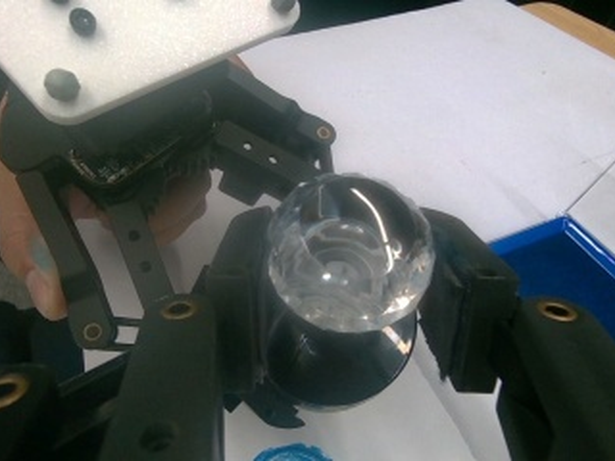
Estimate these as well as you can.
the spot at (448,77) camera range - 379 mm
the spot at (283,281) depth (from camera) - 81 mm
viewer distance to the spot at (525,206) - 273 mm
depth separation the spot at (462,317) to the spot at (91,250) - 171 mm
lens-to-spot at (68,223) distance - 122 mm
